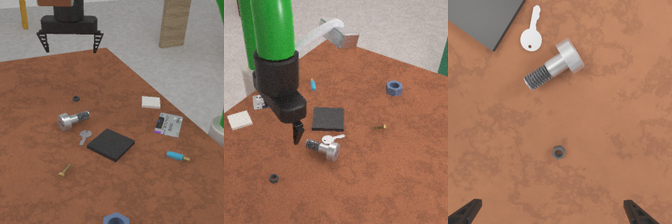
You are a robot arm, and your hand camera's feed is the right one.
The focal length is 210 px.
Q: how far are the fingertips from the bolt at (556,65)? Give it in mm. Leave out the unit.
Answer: 143
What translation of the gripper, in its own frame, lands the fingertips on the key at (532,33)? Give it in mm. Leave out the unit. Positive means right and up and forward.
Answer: [-32, 132, 133]
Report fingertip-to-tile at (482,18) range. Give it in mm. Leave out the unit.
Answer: 214
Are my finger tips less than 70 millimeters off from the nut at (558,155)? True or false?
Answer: False.
